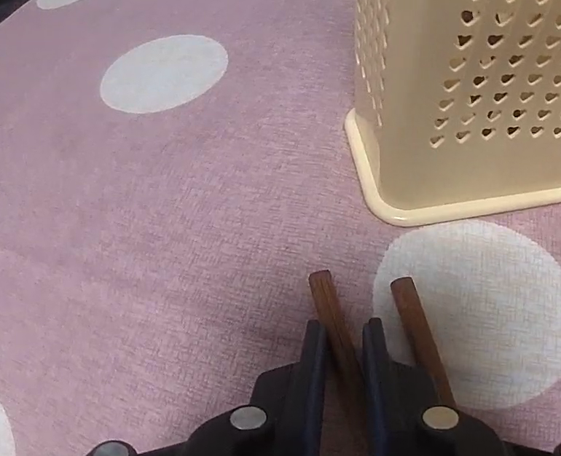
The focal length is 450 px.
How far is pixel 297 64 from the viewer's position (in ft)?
0.686

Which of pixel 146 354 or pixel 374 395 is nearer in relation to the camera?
pixel 374 395

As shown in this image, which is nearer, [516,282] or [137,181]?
[516,282]

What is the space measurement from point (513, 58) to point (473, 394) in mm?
95

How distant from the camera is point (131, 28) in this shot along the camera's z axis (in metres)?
0.251

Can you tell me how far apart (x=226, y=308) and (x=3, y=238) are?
10.7cm

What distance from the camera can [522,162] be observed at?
0.433 feet

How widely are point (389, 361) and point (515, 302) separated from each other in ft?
0.199

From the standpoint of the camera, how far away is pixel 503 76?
0.103 m

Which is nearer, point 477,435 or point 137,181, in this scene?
point 477,435

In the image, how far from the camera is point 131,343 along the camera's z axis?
5.30 inches

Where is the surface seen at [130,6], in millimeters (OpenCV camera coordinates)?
(-108, -151, 270)

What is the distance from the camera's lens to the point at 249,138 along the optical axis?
0.596ft

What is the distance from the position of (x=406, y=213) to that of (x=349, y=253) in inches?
0.95

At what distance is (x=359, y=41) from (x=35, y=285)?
146mm

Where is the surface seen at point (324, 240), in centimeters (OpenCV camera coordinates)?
(1.5, 0.4, 15.0)

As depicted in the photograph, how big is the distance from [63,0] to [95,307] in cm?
28.4

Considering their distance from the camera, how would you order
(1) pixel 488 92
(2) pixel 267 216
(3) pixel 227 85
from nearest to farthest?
(1) pixel 488 92 → (2) pixel 267 216 → (3) pixel 227 85

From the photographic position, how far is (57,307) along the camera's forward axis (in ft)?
0.472

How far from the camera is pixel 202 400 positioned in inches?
4.83

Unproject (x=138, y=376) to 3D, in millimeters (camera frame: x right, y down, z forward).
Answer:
(-45, 45, 128)

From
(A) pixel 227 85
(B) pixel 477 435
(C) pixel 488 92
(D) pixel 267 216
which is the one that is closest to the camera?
(B) pixel 477 435

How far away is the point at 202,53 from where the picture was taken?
0.731ft
